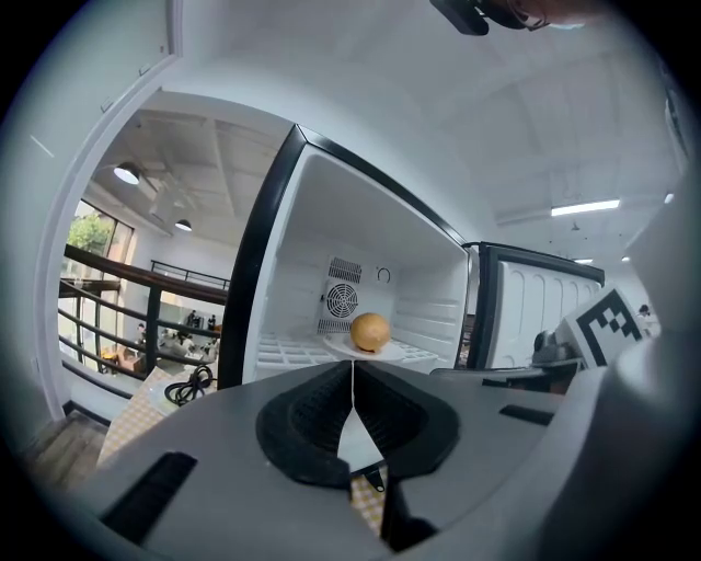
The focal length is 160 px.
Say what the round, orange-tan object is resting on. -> It is resting on a white plate inside the small open fridge.
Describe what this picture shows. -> A wide-angle view from a gripper shows its dark fingers facing an open mini fridge with a round, orange-tan object inside, in a bright white room with a railing to the left.
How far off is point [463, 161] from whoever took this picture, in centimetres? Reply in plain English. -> Looks like 198.9 cm.
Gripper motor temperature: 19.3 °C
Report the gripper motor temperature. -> 19.3 °C
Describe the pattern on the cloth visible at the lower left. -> The cloth has a yellow and white checked pattern.
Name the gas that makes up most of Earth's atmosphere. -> Nitrogen makes up most of Earth's atmosphere.
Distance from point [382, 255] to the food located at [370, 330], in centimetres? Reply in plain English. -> The distance is about 22.7 cm.
